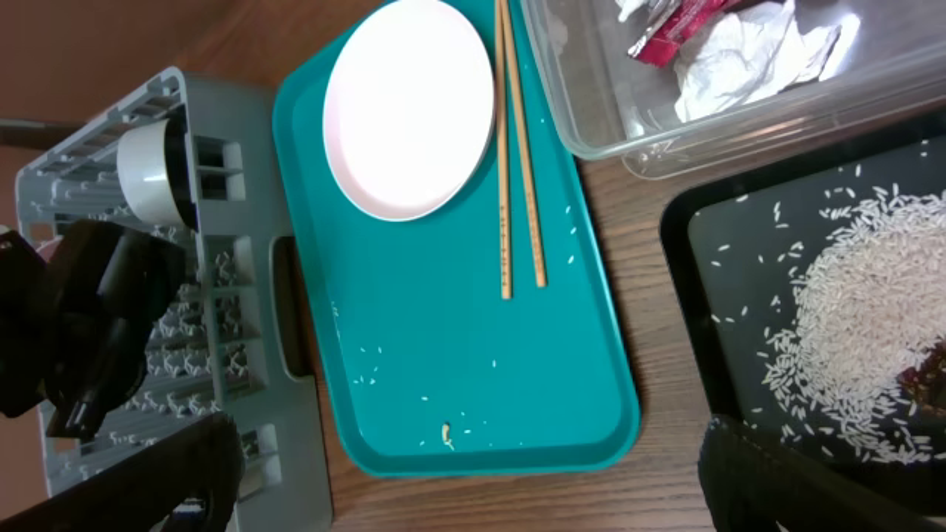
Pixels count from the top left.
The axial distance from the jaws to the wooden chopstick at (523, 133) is 30.5 centimeters.
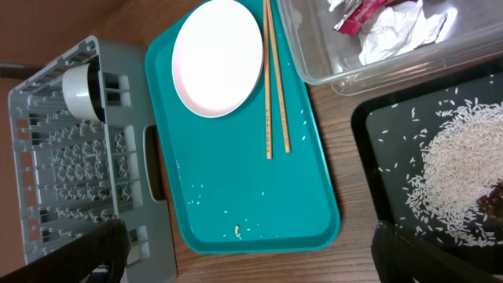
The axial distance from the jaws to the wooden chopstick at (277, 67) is 30.7 centimeters.
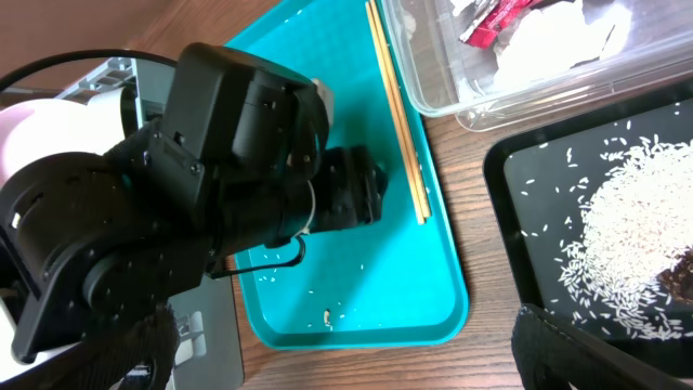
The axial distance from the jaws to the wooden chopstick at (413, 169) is 26.2 centimeters.
